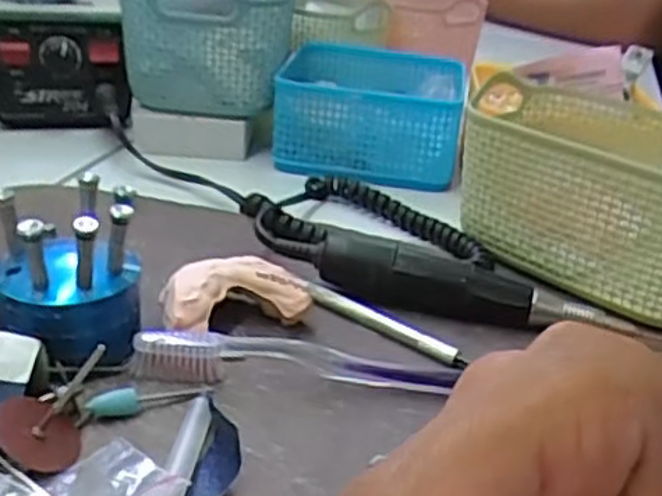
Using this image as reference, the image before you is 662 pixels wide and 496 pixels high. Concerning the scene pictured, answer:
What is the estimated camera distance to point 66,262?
1.134 feet

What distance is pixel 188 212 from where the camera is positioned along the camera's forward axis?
0.50 metres

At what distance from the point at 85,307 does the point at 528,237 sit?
0.23 meters

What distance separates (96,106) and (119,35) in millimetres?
53

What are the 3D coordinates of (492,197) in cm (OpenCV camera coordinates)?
(8.8, -2.8, 45.3)

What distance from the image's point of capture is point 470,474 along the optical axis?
11.7cm

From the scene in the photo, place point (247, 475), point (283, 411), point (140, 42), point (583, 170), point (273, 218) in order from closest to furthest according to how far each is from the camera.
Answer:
point (247, 475) < point (283, 411) < point (583, 170) < point (273, 218) < point (140, 42)

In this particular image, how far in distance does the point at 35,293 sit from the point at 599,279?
27.0cm

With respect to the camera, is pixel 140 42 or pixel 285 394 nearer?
pixel 285 394

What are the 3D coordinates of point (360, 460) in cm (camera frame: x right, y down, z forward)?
(1.1, 7.9, 31.1)

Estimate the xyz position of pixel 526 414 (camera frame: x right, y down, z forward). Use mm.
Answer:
(29, 25, 124)

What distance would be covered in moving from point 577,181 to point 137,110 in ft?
1.01

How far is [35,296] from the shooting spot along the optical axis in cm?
32.6

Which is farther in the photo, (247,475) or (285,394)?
(285,394)

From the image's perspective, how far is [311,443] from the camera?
1.038 ft

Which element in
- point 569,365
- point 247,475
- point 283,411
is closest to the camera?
point 569,365

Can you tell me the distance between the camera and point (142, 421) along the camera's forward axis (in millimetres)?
324

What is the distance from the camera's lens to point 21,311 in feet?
1.08

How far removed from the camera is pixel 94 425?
31.7cm

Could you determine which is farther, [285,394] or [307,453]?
[285,394]

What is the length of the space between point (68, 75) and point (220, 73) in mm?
122

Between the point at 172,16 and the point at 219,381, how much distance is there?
0.27 m

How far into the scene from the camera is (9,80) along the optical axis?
576 mm
